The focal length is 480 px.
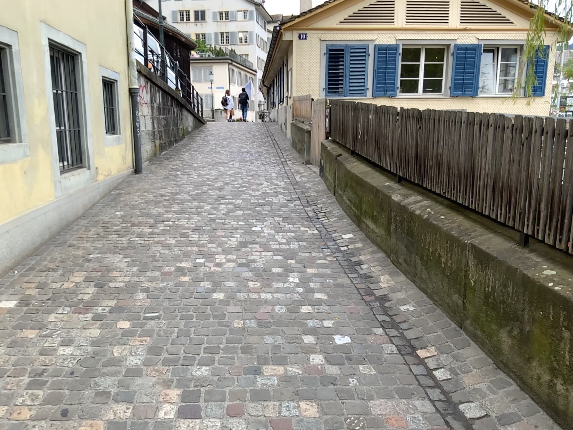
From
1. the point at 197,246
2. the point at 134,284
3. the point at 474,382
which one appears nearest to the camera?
the point at 474,382

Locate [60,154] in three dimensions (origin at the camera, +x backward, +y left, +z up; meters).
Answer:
(-4.61, 2.15, 0.59)

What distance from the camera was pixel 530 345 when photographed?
2.21m

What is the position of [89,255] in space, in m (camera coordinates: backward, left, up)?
(-4.08, 1.65, -0.34)

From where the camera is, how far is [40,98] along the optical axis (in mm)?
4191

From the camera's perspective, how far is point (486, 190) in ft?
9.24

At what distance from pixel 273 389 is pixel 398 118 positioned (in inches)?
107

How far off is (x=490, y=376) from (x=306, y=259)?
197cm

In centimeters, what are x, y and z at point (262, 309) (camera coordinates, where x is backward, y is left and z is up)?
(-315, 13, -62)

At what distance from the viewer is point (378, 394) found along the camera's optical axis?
90.7 inches

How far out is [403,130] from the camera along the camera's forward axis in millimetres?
4086

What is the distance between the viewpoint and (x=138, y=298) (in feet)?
10.7

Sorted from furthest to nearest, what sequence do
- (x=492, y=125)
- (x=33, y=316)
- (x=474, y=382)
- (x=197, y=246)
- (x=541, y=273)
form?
(x=197, y=246) > (x=33, y=316) > (x=492, y=125) > (x=474, y=382) > (x=541, y=273)

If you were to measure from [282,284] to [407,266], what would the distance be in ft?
3.27

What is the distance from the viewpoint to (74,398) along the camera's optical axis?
218 centimetres

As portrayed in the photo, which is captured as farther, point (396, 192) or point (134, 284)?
point (396, 192)

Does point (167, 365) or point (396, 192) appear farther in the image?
point (396, 192)

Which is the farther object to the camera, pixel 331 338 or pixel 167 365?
pixel 331 338

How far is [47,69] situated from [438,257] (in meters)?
3.70

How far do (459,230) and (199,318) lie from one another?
1680 millimetres

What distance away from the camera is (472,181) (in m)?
2.96

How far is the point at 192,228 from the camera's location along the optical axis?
497 centimetres

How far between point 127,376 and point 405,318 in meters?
1.71
